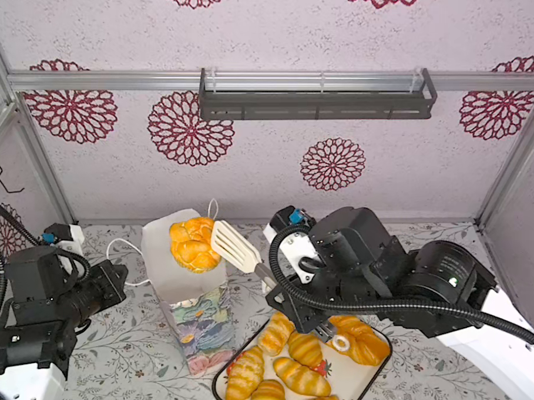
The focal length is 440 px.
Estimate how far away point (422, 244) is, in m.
1.198
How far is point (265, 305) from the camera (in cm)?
106.6
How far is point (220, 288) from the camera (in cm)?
78.3
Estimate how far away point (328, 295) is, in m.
0.499
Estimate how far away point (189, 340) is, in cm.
84.0
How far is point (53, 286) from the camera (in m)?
0.564
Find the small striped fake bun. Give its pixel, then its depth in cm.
(268, 395), 87.3 cm
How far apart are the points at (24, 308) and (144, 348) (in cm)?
46.8
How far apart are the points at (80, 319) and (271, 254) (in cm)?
31.5
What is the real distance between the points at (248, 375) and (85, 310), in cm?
39.1
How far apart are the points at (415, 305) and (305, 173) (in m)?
0.837
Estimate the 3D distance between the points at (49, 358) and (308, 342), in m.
0.576
